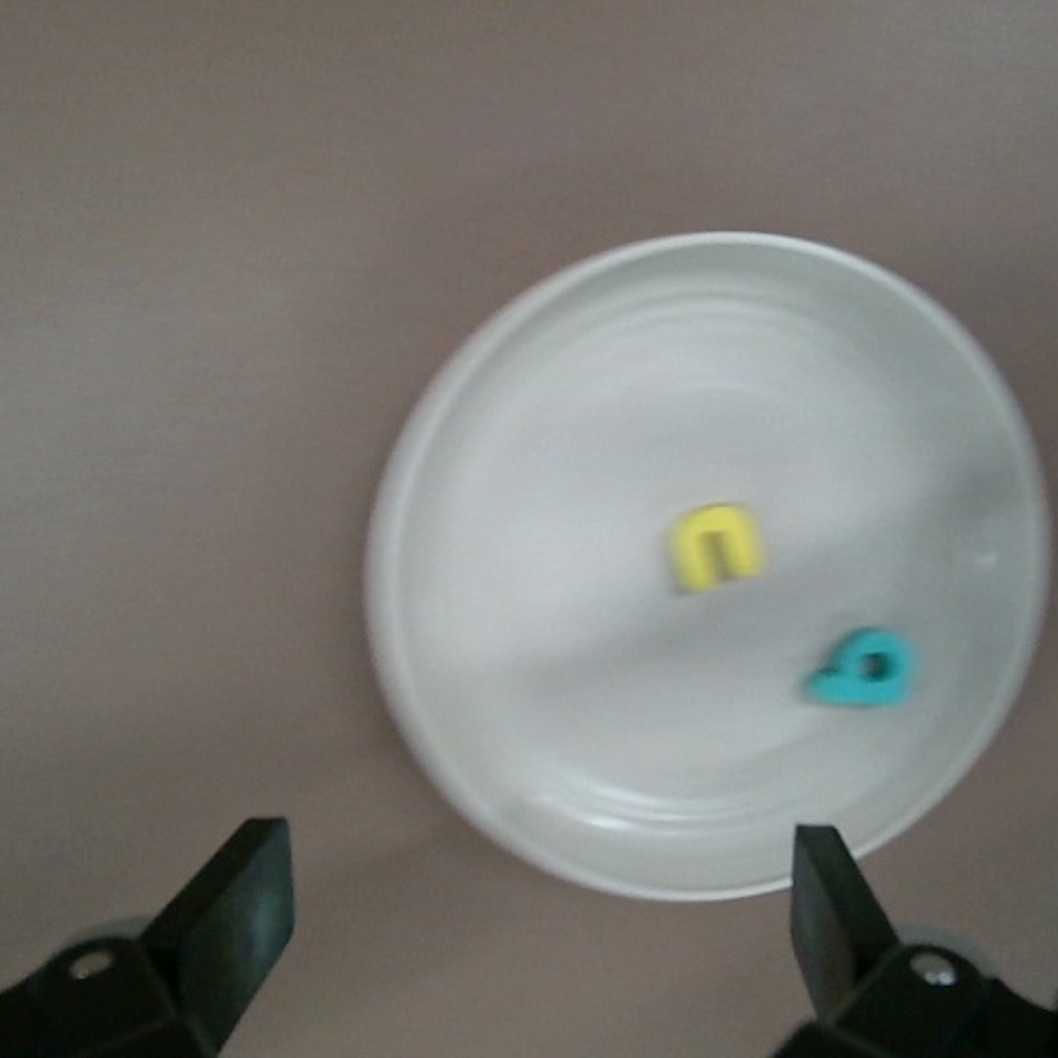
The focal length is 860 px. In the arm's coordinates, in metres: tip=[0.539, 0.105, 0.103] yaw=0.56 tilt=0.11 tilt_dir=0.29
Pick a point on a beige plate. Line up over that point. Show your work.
Beige plate: pixel (534, 728)
Spot straight below the gripper: (532, 678)
Gap right in the picture ≈ 0.000 m
Gap up in the picture ≈ -0.017 m
Picture right, in the arm's axes = (cos(yaw), sin(yaw)) = (cos(0.56), sin(0.56)) = (0.847, 0.531)
Picture up, in the arm's axes = (-sin(yaw), cos(yaw)) = (-0.531, 0.847)
Move = gap right × picture right + gap up × picture up = 0.000 × (0.847, 0.531) + (-0.017) × (-0.531, 0.847) = (0.009, -0.014) m
Target = tip + move = (0.539, 0.105) + (0.009, -0.014) = (0.548, 0.091) m
Distance to move = √(0.009² + (-0.014)²) = 0.017 m
Lined up before the move (within 0.02 m)? 0.017 < 0.02, so yes
